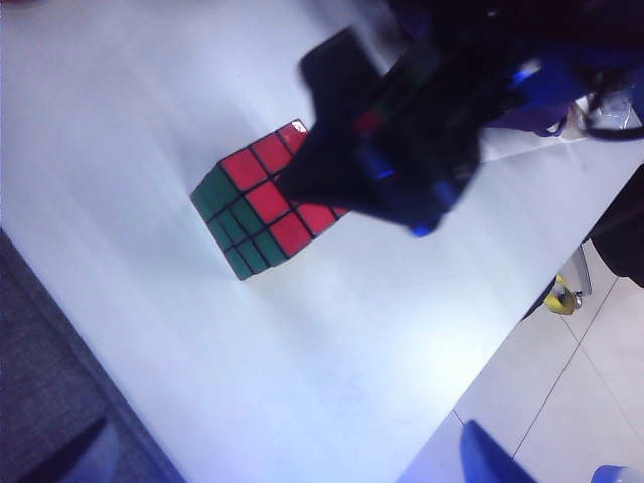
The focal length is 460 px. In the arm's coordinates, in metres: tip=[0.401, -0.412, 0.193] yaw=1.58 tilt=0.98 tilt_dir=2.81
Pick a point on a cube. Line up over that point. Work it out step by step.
Cube: at (260, 228)
Spot straight below the gripper: (165, 425)
Offset right in the image ≈ 0.022 m
Offset up in the image ≈ 0.089 m
Image right, in the arm's axes = (cos(yaw), sin(yaw)) = (cos(1.58), sin(1.58)) = (-0.009, 1.000)
Image up, in the arm's axes = (-sin(yaw), cos(yaw)) = (-1.000, -0.009)
Move = offset right × image right + offset up × image up = 0.022 × (-0.009, 1.000) + 0.089 × (-1.000, -0.009) = (-0.089, 0.021) m
Target = tip + move = (0.401, -0.412) + (-0.089, 0.021) = (0.312, -0.391) m
Distance to move = √((-0.089)² + 0.021²) = 0.091 m
Lined up already (within 0.02 m)? 0.091 ≥ 0.02, so no
